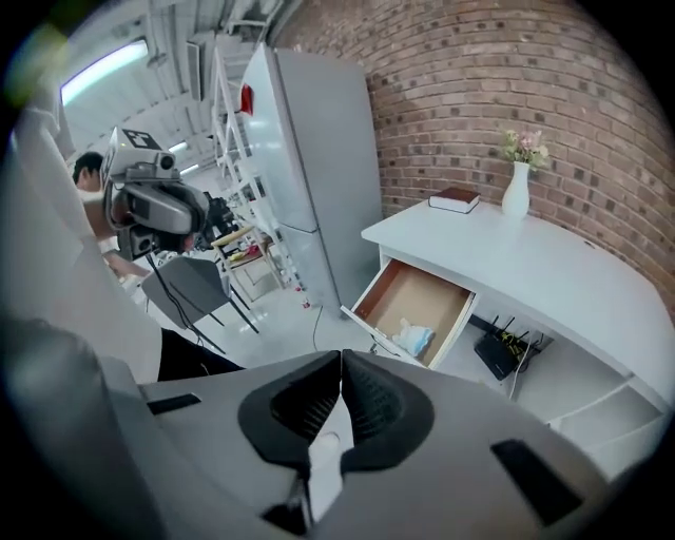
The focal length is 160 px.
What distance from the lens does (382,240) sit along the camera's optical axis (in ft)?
1.43

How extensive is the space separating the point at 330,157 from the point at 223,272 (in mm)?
2501

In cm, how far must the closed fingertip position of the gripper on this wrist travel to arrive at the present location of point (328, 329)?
110.9

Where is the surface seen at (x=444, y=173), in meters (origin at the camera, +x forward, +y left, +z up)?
(0.667, -0.550, 0.508)

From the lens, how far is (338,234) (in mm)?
877

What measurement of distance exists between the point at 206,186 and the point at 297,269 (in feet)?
19.85

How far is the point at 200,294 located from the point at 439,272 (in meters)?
1.15

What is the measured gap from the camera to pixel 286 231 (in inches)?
41.15

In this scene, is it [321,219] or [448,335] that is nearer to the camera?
[448,335]

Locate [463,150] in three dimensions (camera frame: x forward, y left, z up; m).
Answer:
(0.533, -0.592, 0.574)

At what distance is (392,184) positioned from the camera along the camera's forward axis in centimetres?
94.3

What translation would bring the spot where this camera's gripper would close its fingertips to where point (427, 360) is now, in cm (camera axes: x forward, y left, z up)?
(31.7, -28.5, -22.6)

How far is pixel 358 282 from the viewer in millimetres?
1168

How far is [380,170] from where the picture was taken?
3.140ft

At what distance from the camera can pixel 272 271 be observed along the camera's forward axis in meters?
1.52

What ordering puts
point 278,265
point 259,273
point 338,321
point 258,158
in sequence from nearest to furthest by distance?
1. point 258,158
2. point 338,321
3. point 278,265
4. point 259,273

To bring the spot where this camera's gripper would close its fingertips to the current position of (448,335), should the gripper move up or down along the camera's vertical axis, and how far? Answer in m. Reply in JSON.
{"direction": "down", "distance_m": 0.119}

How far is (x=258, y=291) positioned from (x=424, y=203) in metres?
1.71

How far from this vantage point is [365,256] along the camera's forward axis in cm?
111.6

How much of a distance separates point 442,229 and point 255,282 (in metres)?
1.92

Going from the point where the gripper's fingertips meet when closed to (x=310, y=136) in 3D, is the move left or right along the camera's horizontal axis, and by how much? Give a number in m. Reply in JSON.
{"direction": "left", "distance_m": 0.116}

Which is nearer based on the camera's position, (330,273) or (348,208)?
(348,208)

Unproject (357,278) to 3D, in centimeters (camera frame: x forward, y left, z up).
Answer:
(114.4, -13.1, -5.8)

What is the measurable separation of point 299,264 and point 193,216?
1.10 metres

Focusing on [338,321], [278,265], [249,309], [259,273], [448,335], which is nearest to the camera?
[448,335]

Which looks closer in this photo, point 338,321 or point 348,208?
point 348,208

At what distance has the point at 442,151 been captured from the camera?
0.61 m
